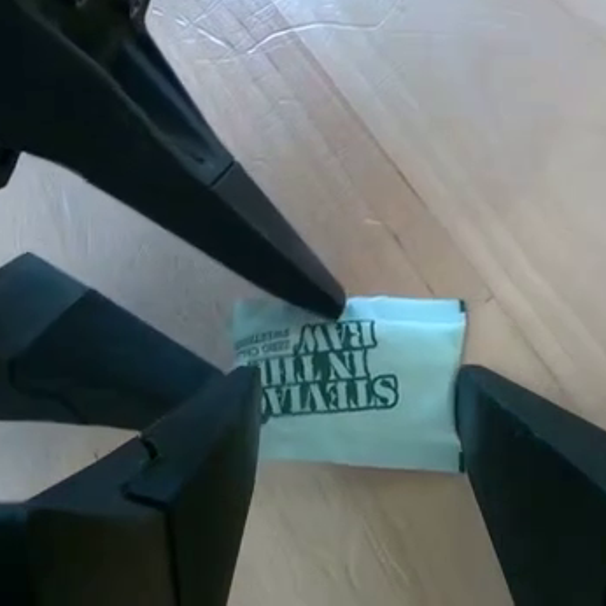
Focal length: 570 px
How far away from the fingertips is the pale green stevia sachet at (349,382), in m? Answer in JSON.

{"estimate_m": 0.005}

